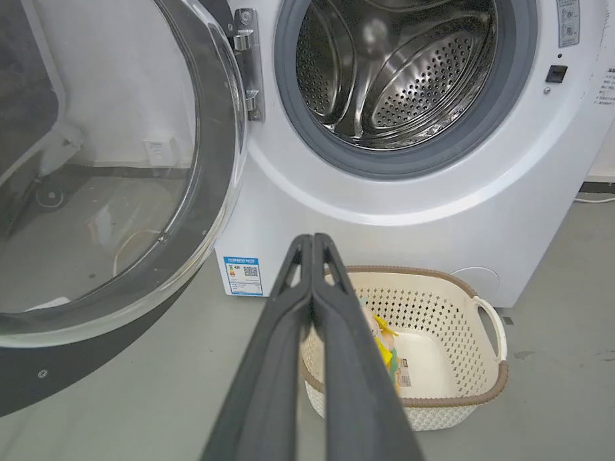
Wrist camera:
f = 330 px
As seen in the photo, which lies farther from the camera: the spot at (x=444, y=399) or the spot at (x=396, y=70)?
The spot at (x=396, y=70)

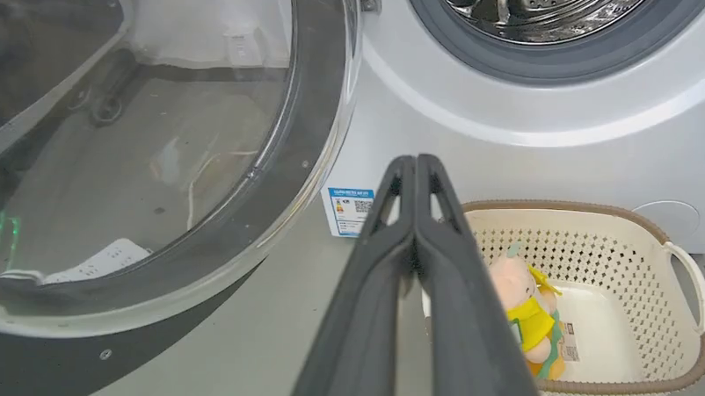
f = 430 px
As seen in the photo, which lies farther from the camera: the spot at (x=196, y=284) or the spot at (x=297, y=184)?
The spot at (x=297, y=184)

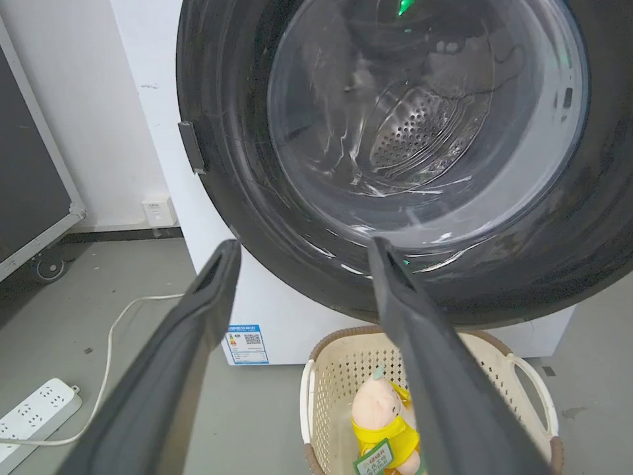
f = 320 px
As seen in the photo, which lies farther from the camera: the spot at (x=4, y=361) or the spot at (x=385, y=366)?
The spot at (x=4, y=361)

